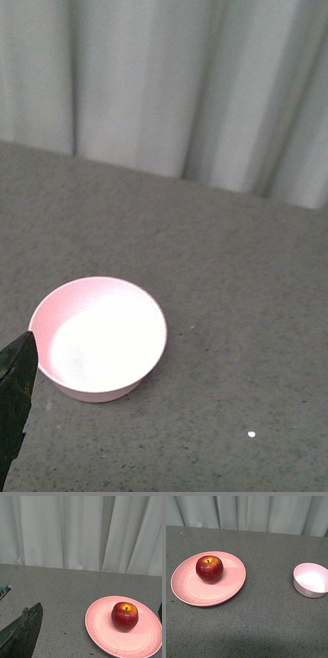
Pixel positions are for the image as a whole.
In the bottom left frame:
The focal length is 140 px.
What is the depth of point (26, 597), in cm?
52.9
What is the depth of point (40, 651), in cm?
35.5
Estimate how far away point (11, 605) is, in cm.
49.2
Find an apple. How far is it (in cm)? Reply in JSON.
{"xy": [125, 616], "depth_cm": 37.4}
